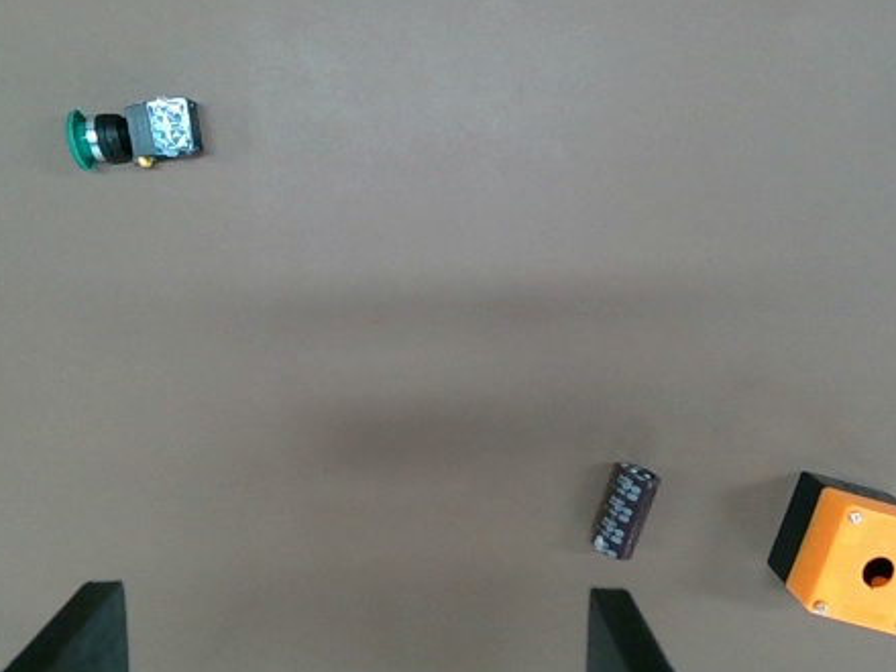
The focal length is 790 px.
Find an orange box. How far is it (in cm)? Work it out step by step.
Position in the image: (856, 552)
Edge pixels: (833, 618), (880, 492)
Apparent span = √((880 - 833)² + (618 - 492)²) = 134 px
Real span ≈ 9.1 cm
Distance = focal length · real span / apparent span = 790 · 9.1 / 134 = 53.6 cm
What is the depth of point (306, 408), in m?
0.554
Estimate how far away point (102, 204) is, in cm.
53.1
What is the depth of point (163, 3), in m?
0.507
